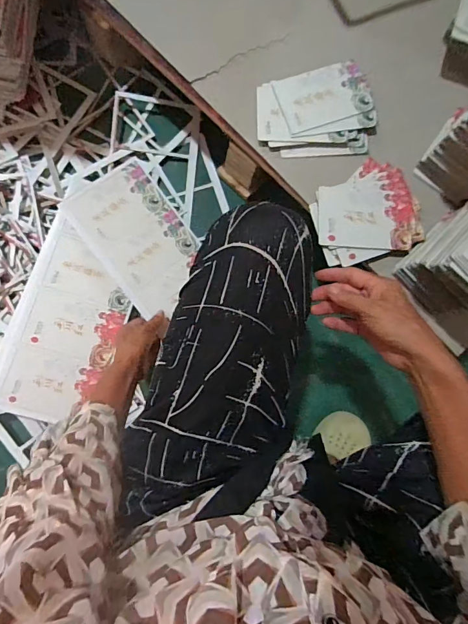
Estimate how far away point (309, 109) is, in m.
0.559
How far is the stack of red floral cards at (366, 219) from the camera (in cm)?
54.9
